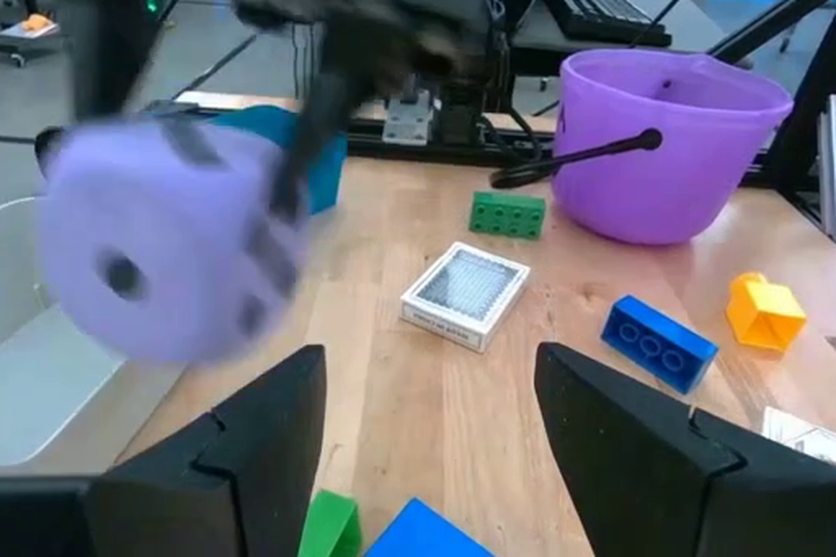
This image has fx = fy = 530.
**Question:** Is the orange block at pixel (x=763, y=311) sitting left or right of the fingertips?
a) left b) right
**Answer:** b)

**Question:** Straight-line distance, gripper fingertips to the blue block at pixel (x=655, y=342)?
a) 11 inches b) 4 inches c) 20 inches d) 6 inches
**Answer:** a)

**Question:** Is the fingertip distance to the green block at pixel (x=506, y=214) shorter than 30 inches?
a) Yes b) No
**Answer:** a)

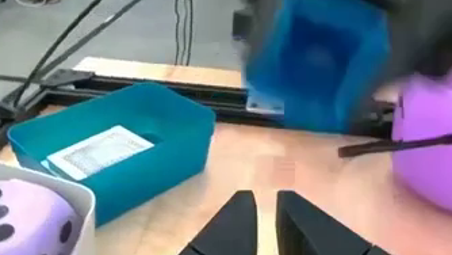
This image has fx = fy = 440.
**Question:** Is the die at pixel (x=0, y=239) sitting left or right of the fingertips?
a) right b) left
**Answer:** b)

